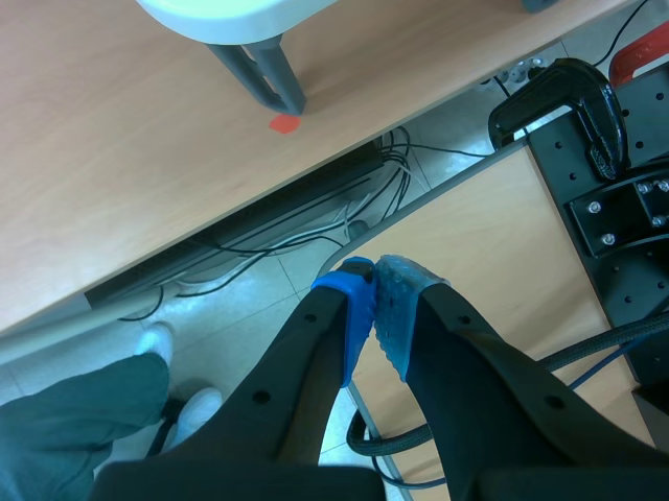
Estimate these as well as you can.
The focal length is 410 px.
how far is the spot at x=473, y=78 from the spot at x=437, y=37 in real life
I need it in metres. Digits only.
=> 0.049
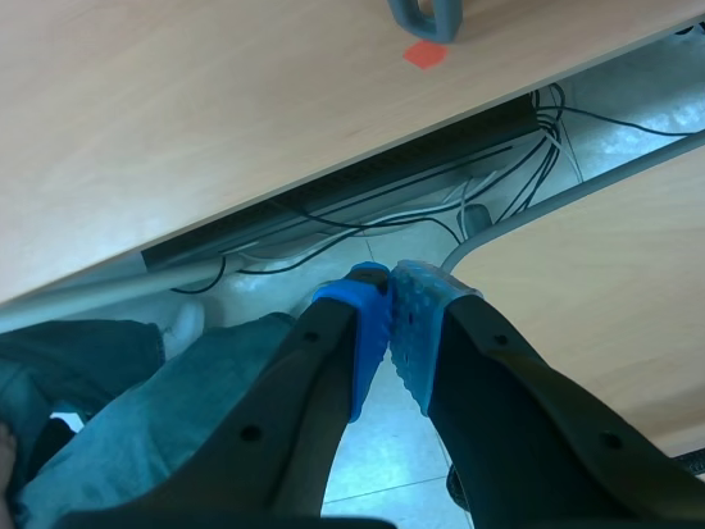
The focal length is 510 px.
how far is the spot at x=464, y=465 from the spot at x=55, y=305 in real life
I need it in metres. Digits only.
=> 0.624
